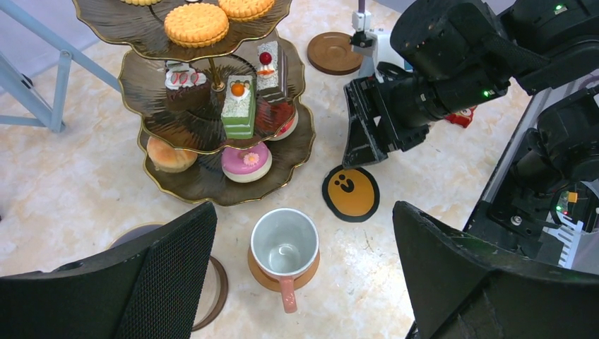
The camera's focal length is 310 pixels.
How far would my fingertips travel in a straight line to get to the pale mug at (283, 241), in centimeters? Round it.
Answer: around 24 cm
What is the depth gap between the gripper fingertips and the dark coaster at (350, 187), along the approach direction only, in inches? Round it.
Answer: around 7 in
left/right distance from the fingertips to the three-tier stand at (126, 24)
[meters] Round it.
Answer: left 0.14 m
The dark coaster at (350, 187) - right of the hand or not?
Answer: yes
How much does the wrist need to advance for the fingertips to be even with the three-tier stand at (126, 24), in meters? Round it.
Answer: around 0.15 m
